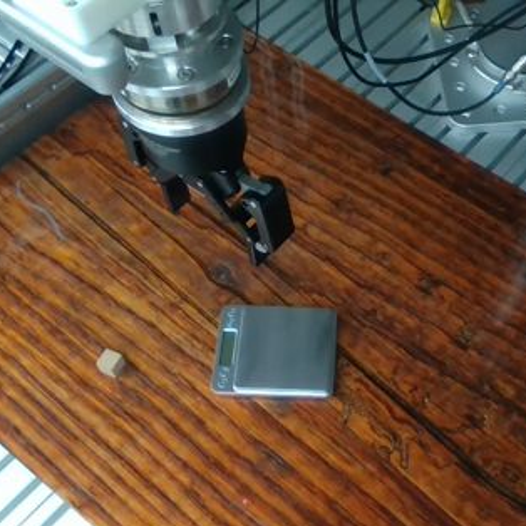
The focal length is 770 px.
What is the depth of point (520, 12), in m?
0.916
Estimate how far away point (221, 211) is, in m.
0.575
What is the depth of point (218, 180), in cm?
55.3
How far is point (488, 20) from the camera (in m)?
0.969
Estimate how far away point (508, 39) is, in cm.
95.4
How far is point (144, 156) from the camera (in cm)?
61.5
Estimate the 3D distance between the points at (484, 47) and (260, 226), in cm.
56.8
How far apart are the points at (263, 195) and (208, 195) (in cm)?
5.0
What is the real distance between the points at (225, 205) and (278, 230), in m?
0.044
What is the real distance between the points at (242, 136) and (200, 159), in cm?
3.6
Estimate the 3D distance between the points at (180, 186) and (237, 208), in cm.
9.2
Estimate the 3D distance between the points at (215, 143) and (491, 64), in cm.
59.4
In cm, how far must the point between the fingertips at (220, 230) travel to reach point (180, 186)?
4.9
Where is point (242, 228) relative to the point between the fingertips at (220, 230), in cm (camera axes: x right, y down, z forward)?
2.8, 0.4, -6.2
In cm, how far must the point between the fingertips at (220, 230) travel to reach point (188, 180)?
7.1
